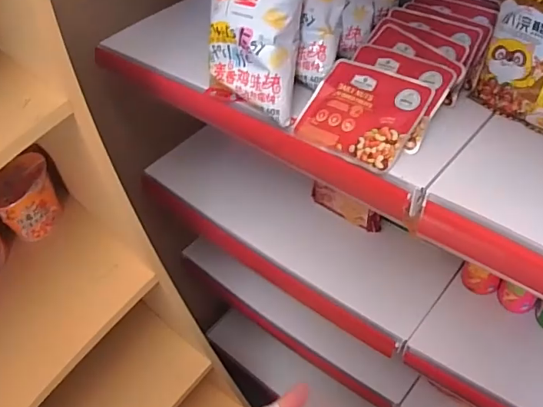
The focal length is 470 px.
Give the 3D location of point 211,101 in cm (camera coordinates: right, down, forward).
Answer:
(-8.3, -13.5, 62.0)

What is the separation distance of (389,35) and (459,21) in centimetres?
9.6

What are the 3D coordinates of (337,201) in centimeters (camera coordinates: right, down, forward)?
(11.7, -0.3, 83.2)

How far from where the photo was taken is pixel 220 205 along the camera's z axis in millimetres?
935

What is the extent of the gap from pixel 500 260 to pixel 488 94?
0.227 metres

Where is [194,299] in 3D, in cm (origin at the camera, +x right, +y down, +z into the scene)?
(-24.1, 28.5, 139.5)

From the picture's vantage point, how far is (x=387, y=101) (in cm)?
49.8

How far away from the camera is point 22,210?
2.345 feet

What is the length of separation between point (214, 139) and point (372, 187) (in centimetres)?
57.6

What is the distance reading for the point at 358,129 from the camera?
0.496 metres

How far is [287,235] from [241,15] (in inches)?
18.58

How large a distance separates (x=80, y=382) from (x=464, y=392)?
2.335ft

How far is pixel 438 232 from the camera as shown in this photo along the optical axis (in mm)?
432

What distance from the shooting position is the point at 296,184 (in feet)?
2.954

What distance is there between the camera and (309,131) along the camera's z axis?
0.527 metres

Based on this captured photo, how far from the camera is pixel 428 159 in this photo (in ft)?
1.556

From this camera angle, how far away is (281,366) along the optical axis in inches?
51.43
